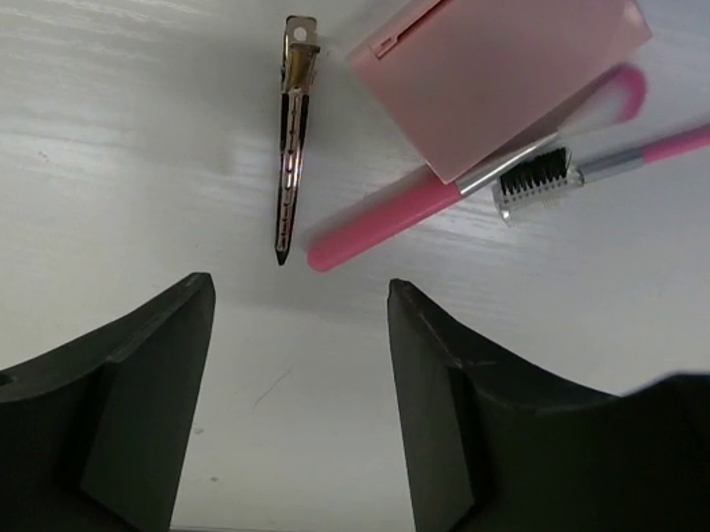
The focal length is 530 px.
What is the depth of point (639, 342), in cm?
23.4
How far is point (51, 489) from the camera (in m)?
0.065
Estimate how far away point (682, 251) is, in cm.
20.8
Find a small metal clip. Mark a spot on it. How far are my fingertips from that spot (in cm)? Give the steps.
Where the fingertips would meet: at (296, 288), depth ≈ 14.9 cm
Small metal clip: at (301, 49), depth ≈ 15.3 cm
Ahead = object depth - fingertip depth = 15.3 - 14.9 = 0.4 cm
Right of the fingertips ≈ 0.1 cm
Down from the fingertips ≈ -6.9 cm
Total distance = √(ahead² + right² + down²) = √(0.4² + 0.1² + (-6.9)²) = 6.9 cm
